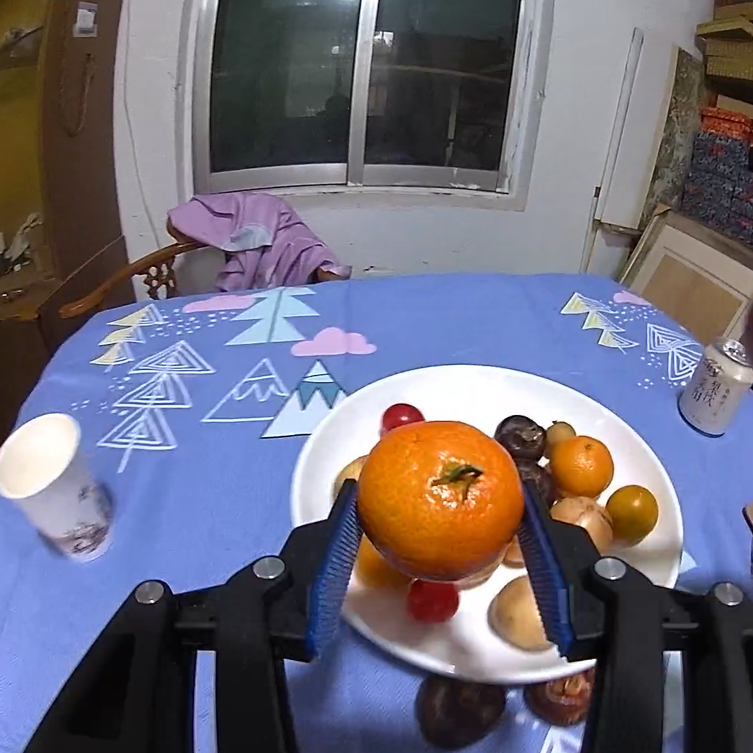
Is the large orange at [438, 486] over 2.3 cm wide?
Yep
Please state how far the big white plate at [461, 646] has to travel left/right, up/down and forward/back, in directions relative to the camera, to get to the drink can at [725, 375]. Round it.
Right 27 cm / up 15 cm / forward 14 cm
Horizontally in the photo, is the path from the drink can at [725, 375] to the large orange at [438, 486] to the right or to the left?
Left
